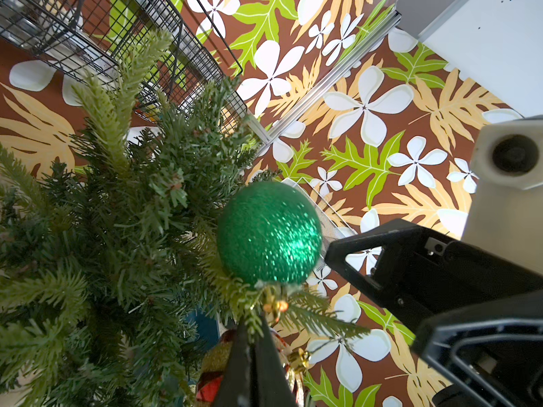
<question>If the gripper moves 10 mm in the direction it points, is it still short of the green bauble seen at (269, 225), or not? (Y/N)</question>
<answer>Y</answer>
<question>Calculate the end-effector-frame translation, excluding approach, that aligns the gripper with the green bauble seen at (269, 225). Give it in mm. A rough figure will do. Use a full sentence.</question>
<answer>The alignment correction needed for the green bauble seen at (269, 225) in the tool frame is 8 mm right and 33 mm up.</answer>
